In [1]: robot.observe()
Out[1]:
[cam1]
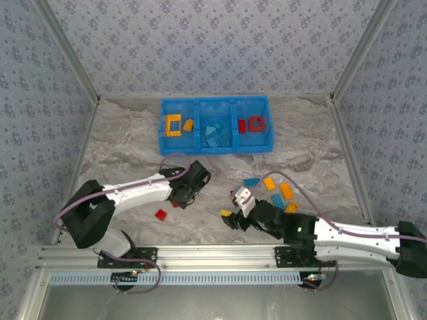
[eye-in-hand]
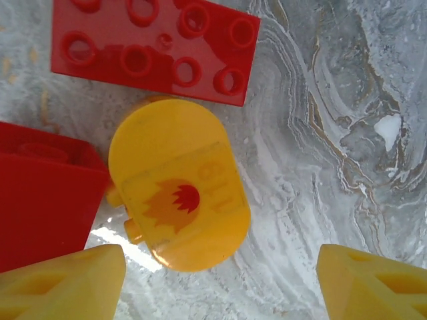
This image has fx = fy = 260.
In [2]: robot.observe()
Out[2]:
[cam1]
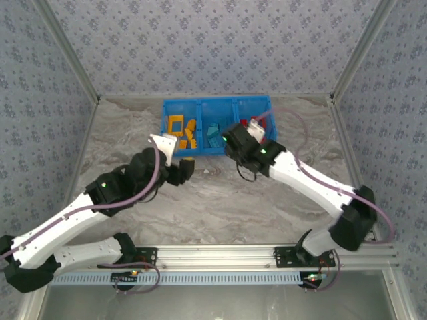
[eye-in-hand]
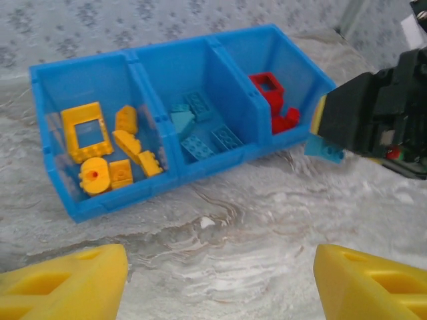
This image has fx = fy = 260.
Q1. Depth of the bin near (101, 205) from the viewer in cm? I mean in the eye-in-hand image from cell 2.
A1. Depth: 35.0 centimeters.

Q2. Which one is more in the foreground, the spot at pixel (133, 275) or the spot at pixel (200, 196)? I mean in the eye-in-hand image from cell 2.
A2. the spot at pixel (133, 275)

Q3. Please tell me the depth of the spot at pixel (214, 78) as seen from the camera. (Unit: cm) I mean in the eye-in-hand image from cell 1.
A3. That's 9.1 centimeters.

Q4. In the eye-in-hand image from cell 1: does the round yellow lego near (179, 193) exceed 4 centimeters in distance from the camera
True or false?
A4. True

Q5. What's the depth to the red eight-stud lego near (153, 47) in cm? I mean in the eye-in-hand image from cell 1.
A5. That's 8.3 centimeters.

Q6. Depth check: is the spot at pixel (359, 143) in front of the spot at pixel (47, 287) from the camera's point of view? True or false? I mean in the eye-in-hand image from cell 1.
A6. False

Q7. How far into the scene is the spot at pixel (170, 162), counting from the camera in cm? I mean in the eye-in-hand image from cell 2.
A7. Close to 36.8 centimeters.

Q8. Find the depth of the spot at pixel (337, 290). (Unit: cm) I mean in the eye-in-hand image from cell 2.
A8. Close to 7.6 centimeters.

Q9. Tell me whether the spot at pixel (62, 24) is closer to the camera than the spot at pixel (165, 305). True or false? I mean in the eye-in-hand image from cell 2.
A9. False

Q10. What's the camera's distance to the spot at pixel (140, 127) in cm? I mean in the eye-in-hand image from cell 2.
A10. Maybe 47.6 centimeters.

